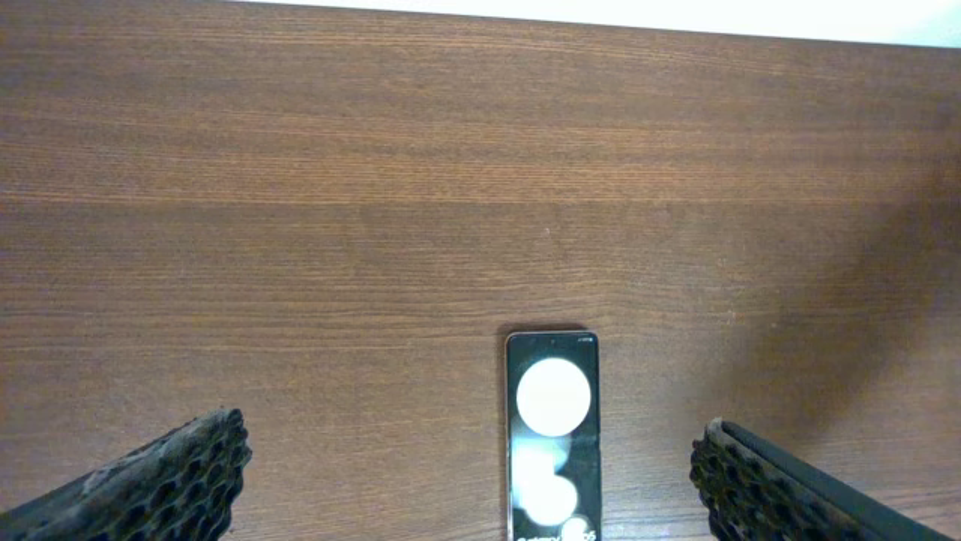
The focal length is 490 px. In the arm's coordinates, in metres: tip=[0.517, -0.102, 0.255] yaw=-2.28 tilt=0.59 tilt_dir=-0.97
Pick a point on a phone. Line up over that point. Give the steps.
Phone: at (551, 373)
Spot straight below the gripper: (417, 357)
Offset right in the picture ≈ 0.101 m
Offset up in the picture ≈ -0.011 m
Picture right, in the arm's axes = (cos(yaw), sin(yaw)) = (cos(-2.28), sin(-2.28)) = (-0.651, -0.759)
Picture up, in the arm's axes = (-sin(yaw), cos(yaw)) = (0.759, -0.651)
Move = offset right × picture right + offset up × picture up = 0.101 × (-0.651, -0.759) + (-0.011) × (0.759, -0.651) = (-0.074, -0.069) m
New position = tip + move = (0.517, -0.102) + (-0.074, -0.069) = (0.443, -0.171) m
Distance to move = √((-0.074)² + (-0.069)²) = 0.101 m
Lined up to begin with (within 0.02 m)? 0.101 ≥ 0.02, so no
